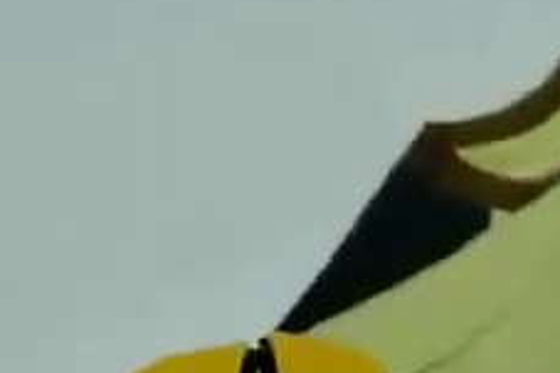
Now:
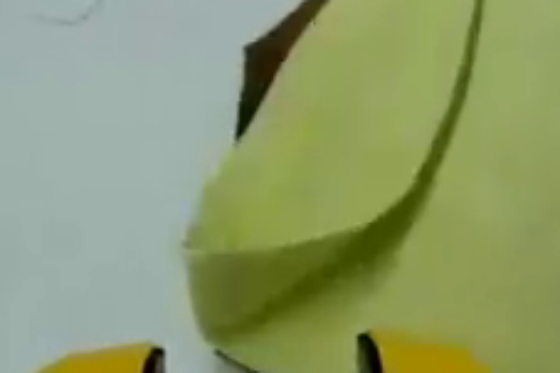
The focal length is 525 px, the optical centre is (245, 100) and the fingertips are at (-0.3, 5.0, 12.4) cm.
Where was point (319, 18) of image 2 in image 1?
[495, 145]
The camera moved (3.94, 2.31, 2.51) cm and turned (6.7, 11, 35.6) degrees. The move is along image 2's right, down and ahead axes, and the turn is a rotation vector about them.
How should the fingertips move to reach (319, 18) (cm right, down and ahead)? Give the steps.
Same point in image 1: (495, 145)
Lens distortion: too large to triangulate
Depth by eye ≈ 21.7 cm
Right of the camera = (x - centre x) · depth / focal length = (319 - 245) · 21.7 / 525 = 3.1 cm
Down from the camera = (y - centre y) · depth / focal length = (18 - 100) · 21.7 / 525 = -3.4 cm
Offset = (right, down, depth) - fingertips = (3.1, -3.4, 21.7) - (-0.3, 5.0, 12.4) = (3.4, -8.4, 9.3) cm
Would closing now pinch that exact spot? no
